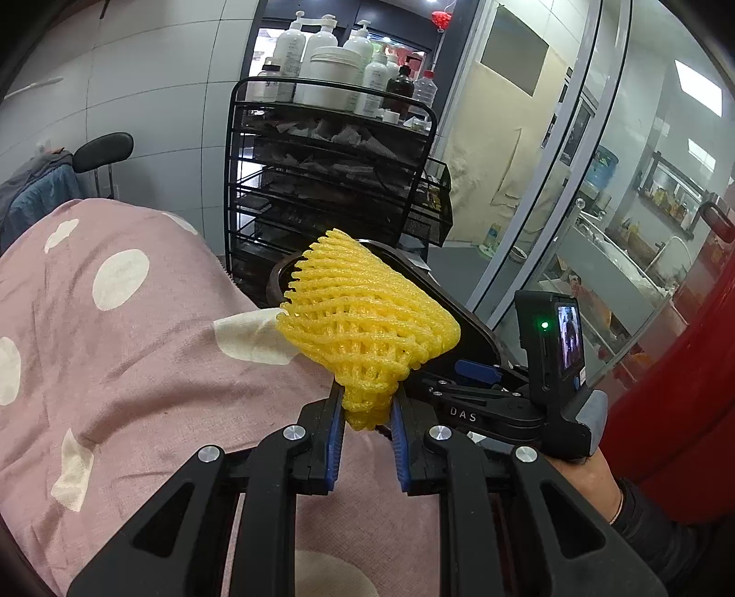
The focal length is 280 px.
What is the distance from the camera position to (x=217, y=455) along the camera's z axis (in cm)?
6.4

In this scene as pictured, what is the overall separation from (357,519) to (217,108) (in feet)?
4.241

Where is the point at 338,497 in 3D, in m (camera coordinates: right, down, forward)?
(-0.015, 0.095, 0.118)

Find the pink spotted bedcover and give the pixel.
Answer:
(115, 358)

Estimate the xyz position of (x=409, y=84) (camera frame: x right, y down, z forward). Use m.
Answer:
(0.105, -0.578, 0.553)

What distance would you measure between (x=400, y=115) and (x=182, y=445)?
670 mm

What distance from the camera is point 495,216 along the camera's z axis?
186.8 cm

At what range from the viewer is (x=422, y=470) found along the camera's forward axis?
0.214 feet

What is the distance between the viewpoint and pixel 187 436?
0.114m

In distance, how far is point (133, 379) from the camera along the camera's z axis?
0.383ft

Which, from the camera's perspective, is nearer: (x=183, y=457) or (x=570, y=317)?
(x=183, y=457)

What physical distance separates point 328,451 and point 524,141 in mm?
2063

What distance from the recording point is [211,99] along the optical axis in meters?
0.760

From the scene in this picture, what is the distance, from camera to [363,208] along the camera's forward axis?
63.3 cm

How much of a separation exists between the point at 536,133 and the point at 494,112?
45.3 centimetres

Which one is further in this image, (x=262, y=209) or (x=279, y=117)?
(x=262, y=209)

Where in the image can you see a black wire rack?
(331,184)

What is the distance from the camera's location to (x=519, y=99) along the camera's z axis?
1181 millimetres

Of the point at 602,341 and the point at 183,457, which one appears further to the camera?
the point at 602,341

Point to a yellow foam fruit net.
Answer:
(368,331)
